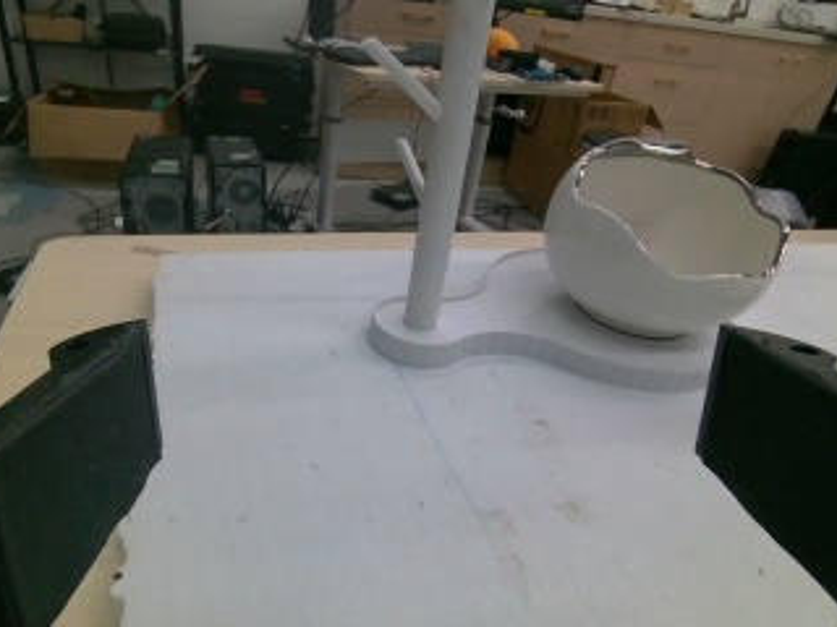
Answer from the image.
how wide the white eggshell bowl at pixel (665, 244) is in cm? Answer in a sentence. The white eggshell bowl at pixel (665, 244) is roughly 12.6 cm across.
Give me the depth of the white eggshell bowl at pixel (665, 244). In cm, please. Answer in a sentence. The camera sees the white eggshell bowl at pixel (665, 244) at a depth of 39.7 cm.
